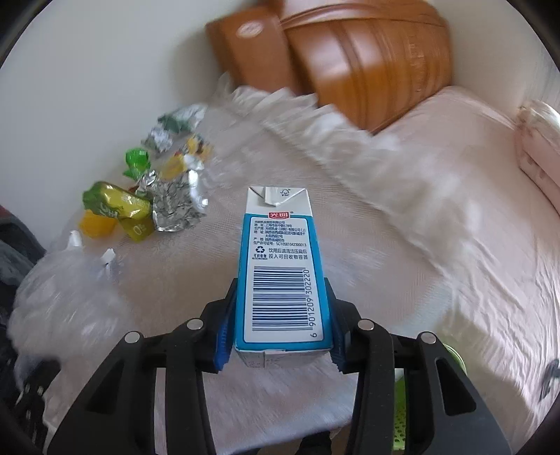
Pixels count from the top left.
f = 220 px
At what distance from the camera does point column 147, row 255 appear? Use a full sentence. Along the camera's viewing axis, point column 147, row 255 is 9.2 in out.
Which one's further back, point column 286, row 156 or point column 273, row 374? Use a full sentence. From the camera's viewpoint, the farther of point column 286, row 156 and point column 273, row 374 is point column 286, row 156.
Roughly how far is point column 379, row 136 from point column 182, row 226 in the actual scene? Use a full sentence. The Euclidean distance from point column 379, row 136 to point column 182, row 226 measures 10.2 in.
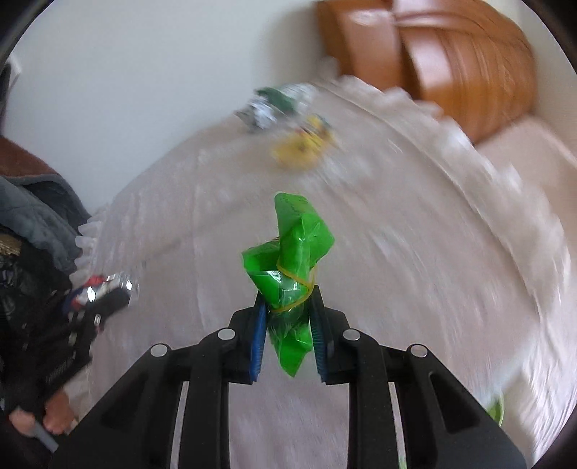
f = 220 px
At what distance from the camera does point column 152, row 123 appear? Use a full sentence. Along the camera's viewing axis, point column 152, row 123 is 14.5 in out.
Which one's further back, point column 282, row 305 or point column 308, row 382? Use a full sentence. From the camera's viewpoint, the farther of point column 282, row 305 and point column 308, row 382 is point column 308, row 382.
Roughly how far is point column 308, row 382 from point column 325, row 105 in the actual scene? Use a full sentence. The Euclidean distance from point column 308, row 382 to point column 325, row 105 measures 14.9 in.
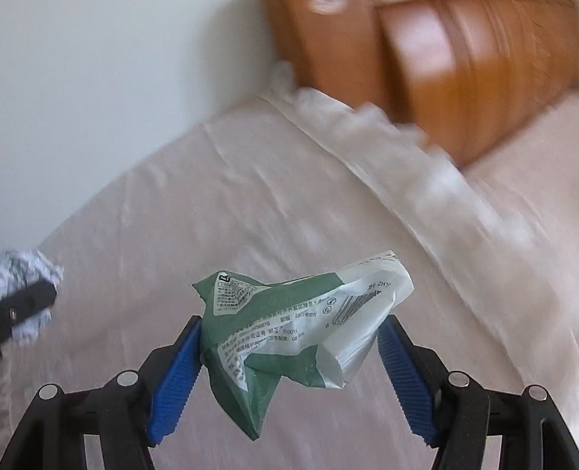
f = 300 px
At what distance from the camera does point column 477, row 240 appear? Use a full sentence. Along the camera's viewing axis, point column 477, row 240 is 8.4 in out.
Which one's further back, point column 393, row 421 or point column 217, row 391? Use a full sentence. From the camera's viewpoint, the farther of point column 393, row 421 and point column 217, row 391 is point column 393, row 421.
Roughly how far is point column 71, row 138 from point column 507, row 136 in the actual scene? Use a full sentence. The Euclidean distance from point column 71, row 138 to point column 507, row 136 measures 41.0 in.
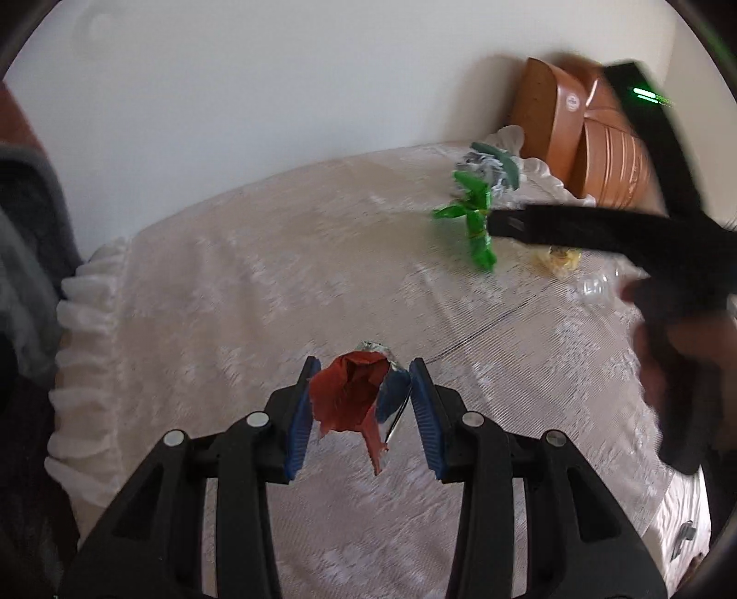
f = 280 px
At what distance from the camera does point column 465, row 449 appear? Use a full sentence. Along the camera's viewing axis, point column 465, row 449 is 2.6 in out.
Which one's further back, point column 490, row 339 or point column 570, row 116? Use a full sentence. From the camera's viewpoint, the farther of point column 490, row 339 and point column 570, row 116 is point column 570, row 116.
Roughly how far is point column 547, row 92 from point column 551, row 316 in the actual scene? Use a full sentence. The Euclidean distance from point column 547, row 92 to point column 551, row 316 measures 14.7 in.
